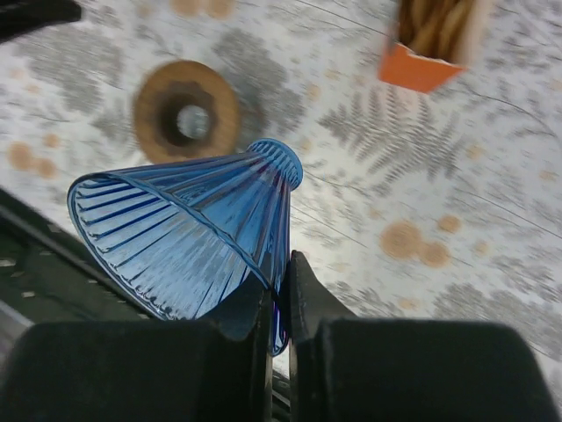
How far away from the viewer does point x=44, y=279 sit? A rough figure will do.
49cm
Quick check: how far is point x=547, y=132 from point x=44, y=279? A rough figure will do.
65cm
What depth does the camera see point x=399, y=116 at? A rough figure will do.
37cm
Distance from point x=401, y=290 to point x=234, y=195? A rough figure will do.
35cm
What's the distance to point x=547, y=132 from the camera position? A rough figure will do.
35cm
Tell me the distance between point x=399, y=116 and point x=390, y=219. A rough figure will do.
11cm
